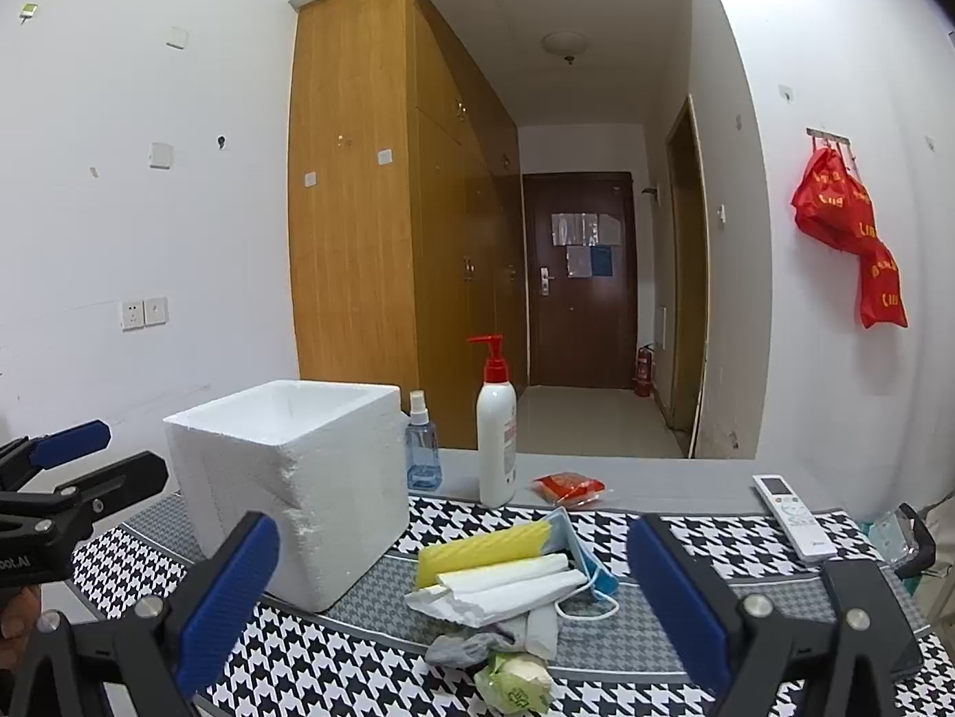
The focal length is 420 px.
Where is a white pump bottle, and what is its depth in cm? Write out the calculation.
Pixel: (494, 432)
Endpoints: (490, 334), (502, 506)
Size in pixels = sqrt((502 - 490)^2 + (506 - 334)^2) = 172 px
True size ≈ 20.0 cm
Distance = focal length * true size / size in pixels = 420 * 20.0 / 172 = 48.8 cm
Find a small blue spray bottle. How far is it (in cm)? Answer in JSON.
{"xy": [421, 444], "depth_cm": 53.5}
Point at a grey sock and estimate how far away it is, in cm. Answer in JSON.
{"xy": [486, 641], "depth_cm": 23.4}
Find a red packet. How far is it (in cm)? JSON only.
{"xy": [568, 486], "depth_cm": 47.9}
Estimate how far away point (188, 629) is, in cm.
6.0
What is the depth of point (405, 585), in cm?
35.5
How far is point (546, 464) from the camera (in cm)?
59.1
